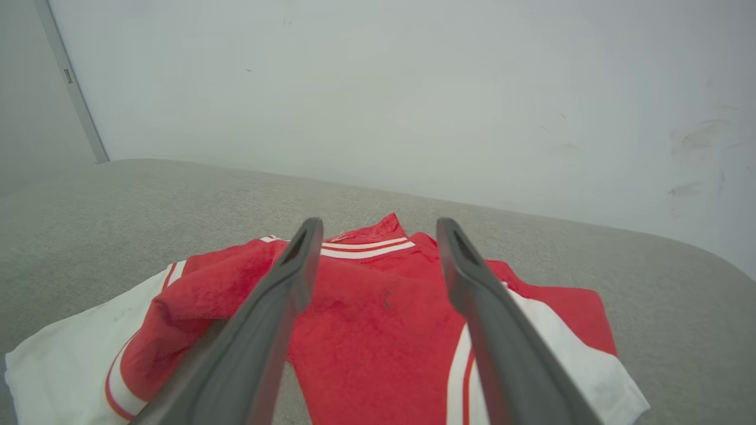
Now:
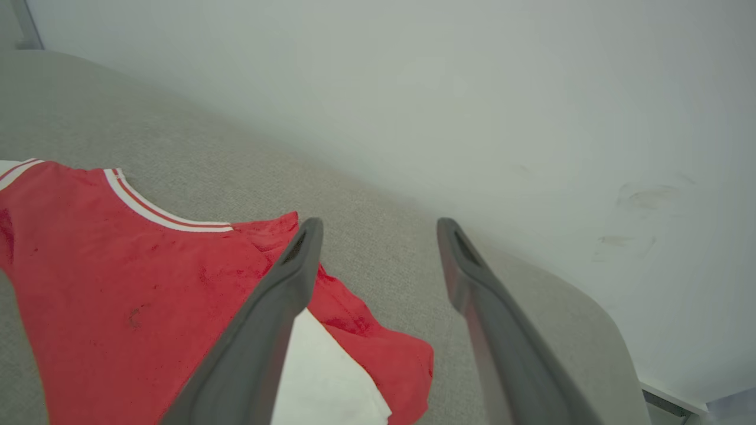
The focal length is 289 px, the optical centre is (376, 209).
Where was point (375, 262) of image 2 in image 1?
[475, 243]
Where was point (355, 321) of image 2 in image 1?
hidden
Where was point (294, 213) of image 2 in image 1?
[392, 216]
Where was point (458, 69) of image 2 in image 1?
[484, 78]
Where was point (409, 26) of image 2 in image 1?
[432, 57]
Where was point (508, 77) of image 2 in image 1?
[530, 71]
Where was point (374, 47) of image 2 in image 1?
[406, 83]
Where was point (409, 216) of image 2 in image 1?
[483, 208]
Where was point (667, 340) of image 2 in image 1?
out of view
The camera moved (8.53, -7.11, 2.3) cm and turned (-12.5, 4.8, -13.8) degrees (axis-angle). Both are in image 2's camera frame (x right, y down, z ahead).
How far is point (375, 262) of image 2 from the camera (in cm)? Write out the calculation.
Same point in image 1: (475, 243)
Lens distortion: small
With the camera's turn undone = (475, 243) rotated by (12.5, -4.8, 13.8) degrees = (445, 199)
Parallax in x = 445 − 375 = 70 px
Pixels from centre = 445 − 376 = 69 px
Depth = (focal length × move right − pixels from centre × move ahead) ÷ parallax = (289 × 8.53 − 69 × 2.3) ÷ 70 = (2465.17 − 158.7) ÷ 70 = 2306.47 ÷ 70 = 32.9 cm
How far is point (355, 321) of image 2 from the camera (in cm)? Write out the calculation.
Same point in image 1: hidden, so can't triangulate
Depth ≈ 25.1 cm
